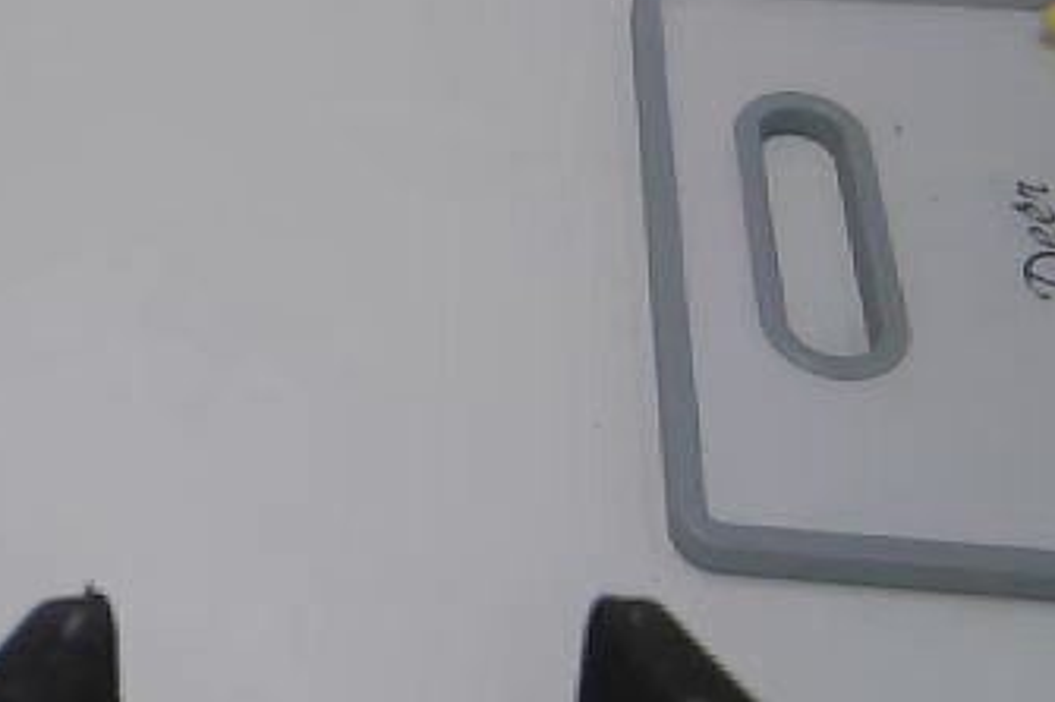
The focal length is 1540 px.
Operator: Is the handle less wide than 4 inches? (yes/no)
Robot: yes
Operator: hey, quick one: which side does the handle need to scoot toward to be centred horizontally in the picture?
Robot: left
